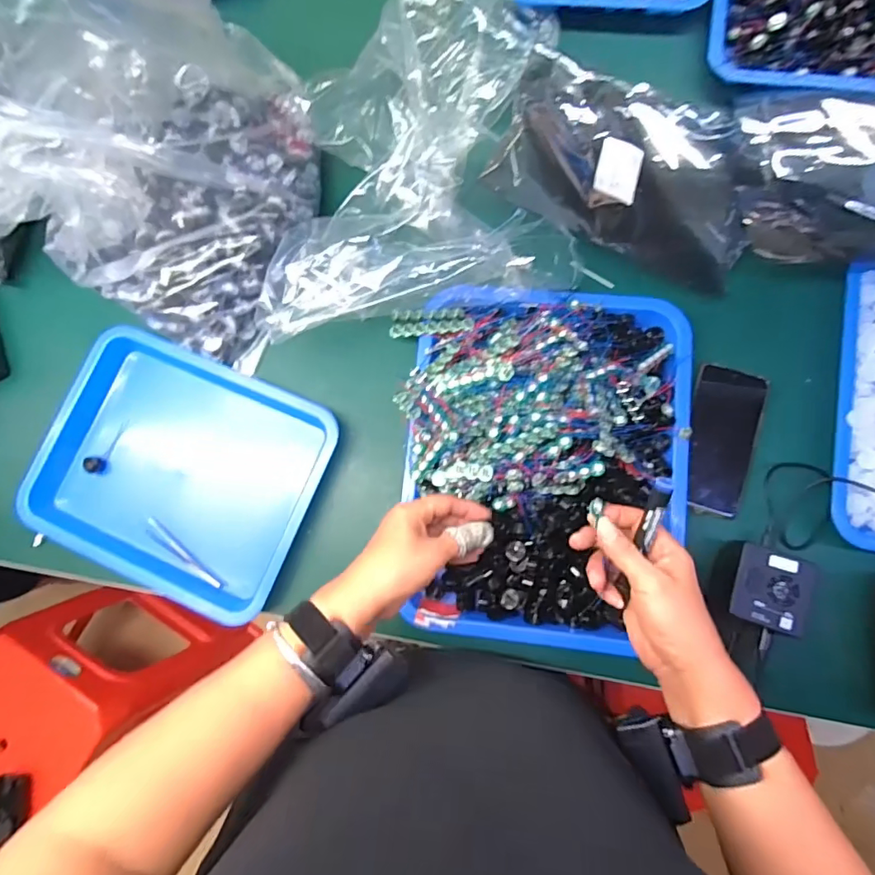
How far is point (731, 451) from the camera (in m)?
0.55
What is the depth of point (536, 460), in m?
0.48
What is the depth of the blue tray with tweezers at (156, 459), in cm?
60.7
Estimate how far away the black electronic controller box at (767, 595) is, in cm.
49.3
